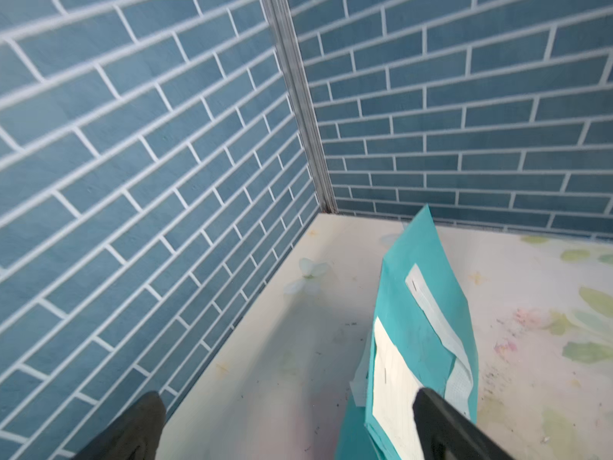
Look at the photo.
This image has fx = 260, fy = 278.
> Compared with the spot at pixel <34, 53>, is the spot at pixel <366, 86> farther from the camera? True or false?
true
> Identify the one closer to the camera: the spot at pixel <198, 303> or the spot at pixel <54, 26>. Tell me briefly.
Looks like the spot at pixel <54, 26>.
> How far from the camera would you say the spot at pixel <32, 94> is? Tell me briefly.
Approximately 10.5in.
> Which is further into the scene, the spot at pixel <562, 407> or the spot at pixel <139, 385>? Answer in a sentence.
The more distant is the spot at pixel <139, 385>.
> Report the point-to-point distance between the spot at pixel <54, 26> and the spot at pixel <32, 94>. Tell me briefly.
Around 3.0in.
